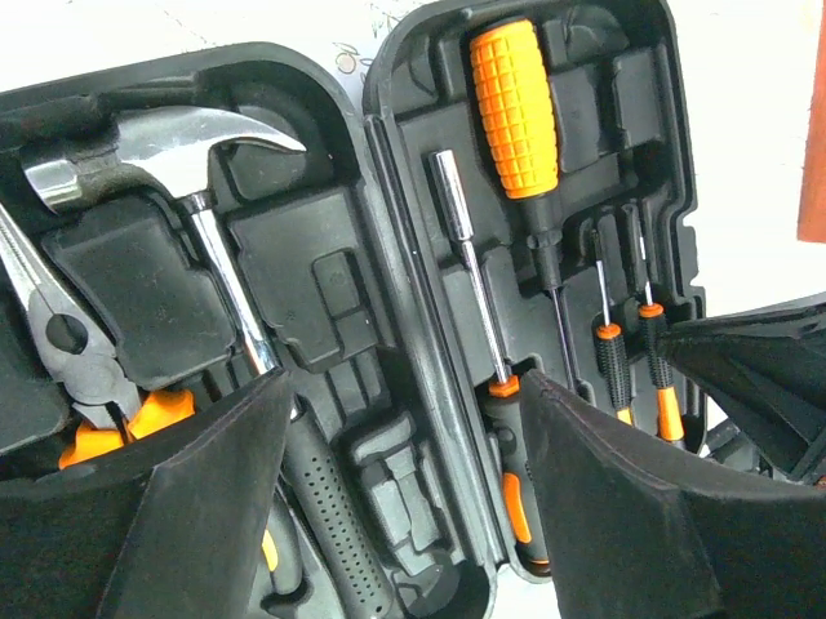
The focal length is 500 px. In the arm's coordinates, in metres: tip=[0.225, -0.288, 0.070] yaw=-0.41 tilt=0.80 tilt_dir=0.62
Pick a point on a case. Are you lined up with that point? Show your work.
Case: at (356, 280)
Spot straight below the gripper: (357, 349)
Gap right in the image ≈ 0.000 m
Gap up in the image ≈ 0.025 m
Image right, in the arm's axes = (cos(yaw), sin(yaw)) = (cos(-0.41), sin(-0.41)) = (0.917, -0.399)
Image up, in the arm's axes = (-sin(yaw), cos(yaw)) = (0.399, 0.917)
Move = gap right × image right + gap up × image up = 0.000 × (0.917, -0.399) + 0.025 × (0.399, 0.917) = (0.010, 0.023) m
Target = tip + move = (0.225, -0.288) + (0.010, 0.023) = (0.235, -0.265) m
Distance to move = √(0.010² + 0.023²) = 0.025 m
Lined up (within 0.02 m)? 0.025 ≥ 0.02, so no
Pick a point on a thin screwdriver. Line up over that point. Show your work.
Thin screwdriver: at (652, 312)
Spot straight below the gripper: (357, 349)
Gap right in the image ≈ 0.154 m
Gap up in the image ≈ 0.000 m
Image right, in the arm's axes = (cos(yaw), sin(yaw)) = (cos(-0.41), sin(-0.41)) = (0.917, -0.399)
Image up, in the arm's axes = (-sin(yaw), cos(yaw)) = (0.399, 0.917)
Move = gap right × image right + gap up × image up = 0.154 × (0.917, -0.399) + 0.000 × (0.399, 0.917) = (0.141, -0.061) m
Target = tip + move = (0.225, -0.288) + (0.141, -0.061) = (0.366, -0.349) m
Distance to move = √(0.141² + (-0.061)²) = 0.154 m
Lined up before the move (within 0.02 m)? 0.154 ≥ 0.02, so no
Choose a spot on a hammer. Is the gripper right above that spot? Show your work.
Hammer: at (159, 147)
Spot straight below the gripper: (357, 349)
Gap right in the image ≈ -0.058 m
Gap up in the image ≈ 0.066 m
Image right, in the arm's axes = (cos(yaw), sin(yaw)) = (cos(-0.41), sin(-0.41)) = (0.917, -0.399)
Image up, in the arm's axes = (-sin(yaw), cos(yaw)) = (0.399, 0.917)
Move = gap right × image right + gap up × image up = -0.058 × (0.917, -0.399) + 0.066 × (0.399, 0.917) = (-0.027, 0.084) m
Target = tip + move = (0.225, -0.288) + (-0.027, 0.084) = (0.198, -0.204) m
Distance to move = √((-0.027)² + 0.084²) = 0.088 m
Lined up (within 0.02 m)? 0.088 ≥ 0.02, so no
